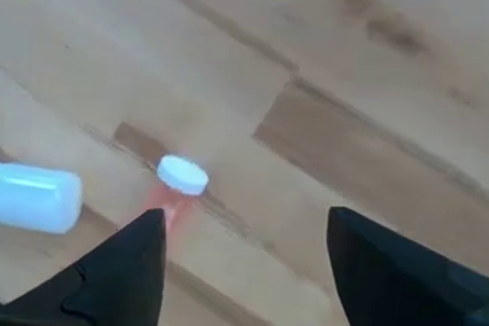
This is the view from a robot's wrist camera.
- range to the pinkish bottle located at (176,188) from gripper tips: 12.3 cm
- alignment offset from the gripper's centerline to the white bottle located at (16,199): left 11.2 cm and down 4.8 cm
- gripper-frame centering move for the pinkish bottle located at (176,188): left 2.9 cm and down 4.4 cm
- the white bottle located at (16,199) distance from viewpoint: 22.6 cm
